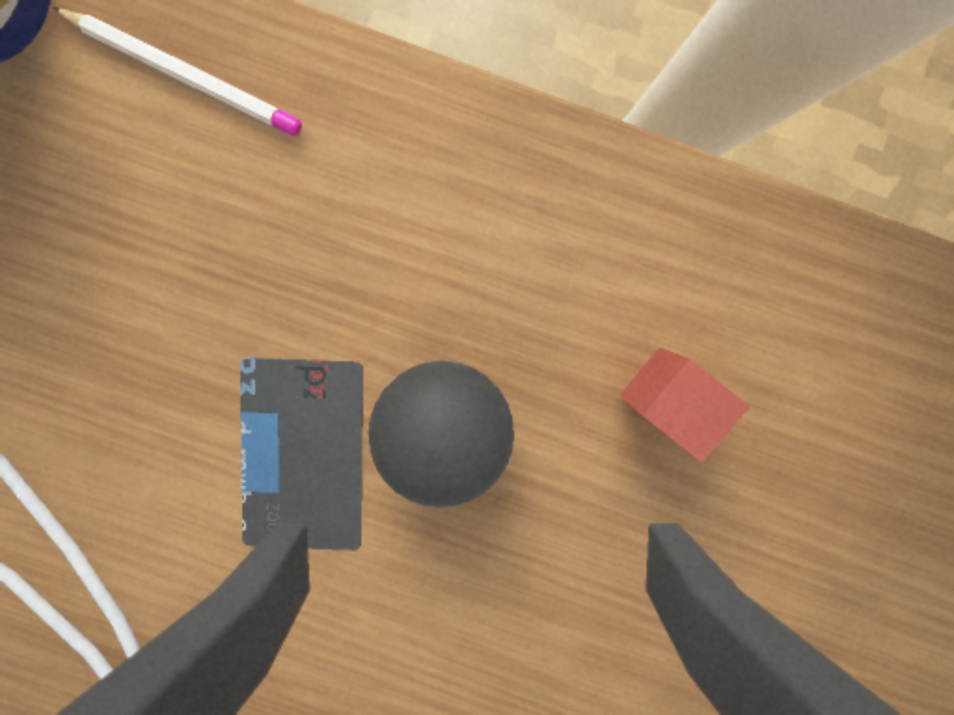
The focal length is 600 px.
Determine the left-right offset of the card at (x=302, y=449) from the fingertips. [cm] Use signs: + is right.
-7.7
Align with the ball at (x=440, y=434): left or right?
left
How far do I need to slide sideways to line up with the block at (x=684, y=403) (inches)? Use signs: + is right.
3.0
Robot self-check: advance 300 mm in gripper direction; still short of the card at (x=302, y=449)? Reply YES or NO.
NO
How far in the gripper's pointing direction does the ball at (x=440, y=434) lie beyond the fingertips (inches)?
3.9
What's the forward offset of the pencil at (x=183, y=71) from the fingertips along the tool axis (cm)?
15.7
